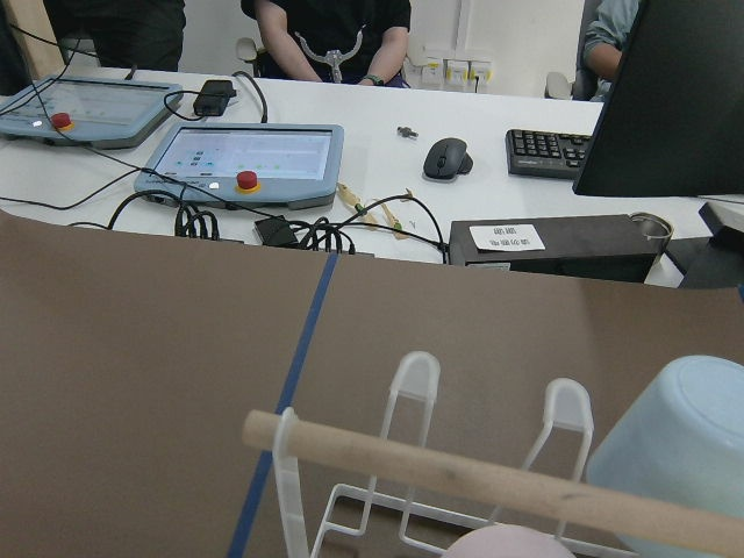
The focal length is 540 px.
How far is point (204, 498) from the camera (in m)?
0.36
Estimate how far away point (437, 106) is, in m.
1.06
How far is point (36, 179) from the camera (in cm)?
84.4
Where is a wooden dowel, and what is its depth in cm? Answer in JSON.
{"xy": [479, 481], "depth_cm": 18.8}
